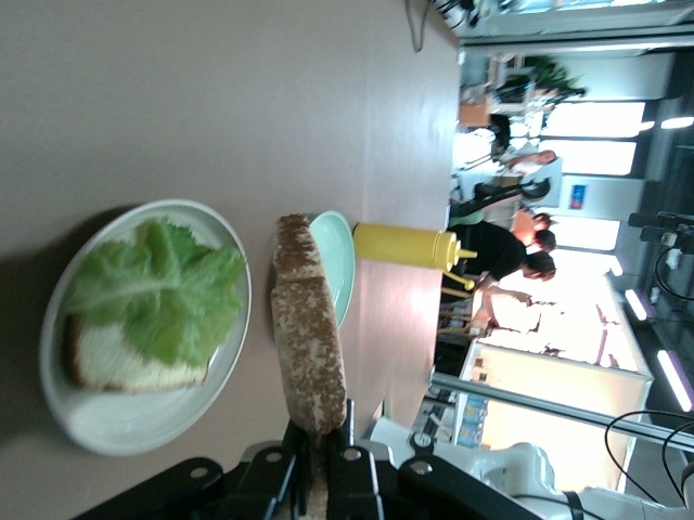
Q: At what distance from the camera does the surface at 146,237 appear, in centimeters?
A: 31.3 centimeters
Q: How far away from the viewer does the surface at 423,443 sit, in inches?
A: 36.7 inches
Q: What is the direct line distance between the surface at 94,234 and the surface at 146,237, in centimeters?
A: 4.2 centimeters
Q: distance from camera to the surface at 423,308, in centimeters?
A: 135.1 centimeters
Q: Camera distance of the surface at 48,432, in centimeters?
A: 28.6 centimeters
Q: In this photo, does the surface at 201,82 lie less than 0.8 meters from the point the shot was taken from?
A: yes
